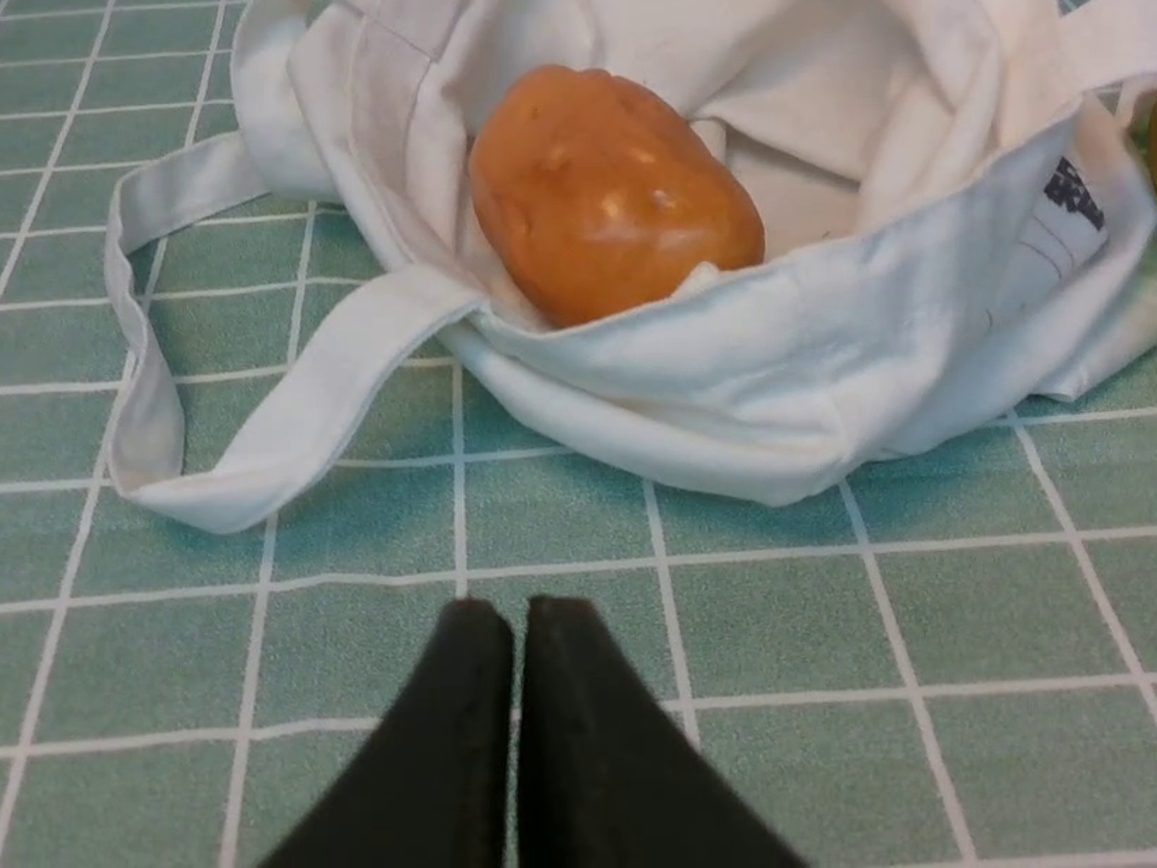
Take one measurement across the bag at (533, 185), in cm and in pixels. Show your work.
Actual size ≈ 29.0 cm
Edges: (117, 206), (1134, 155)
Size in pixels = √((1134 − 117)² + (206 − 155)²) = 1018 px
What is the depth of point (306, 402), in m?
0.284
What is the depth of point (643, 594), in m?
0.288
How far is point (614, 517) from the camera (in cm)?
30.5
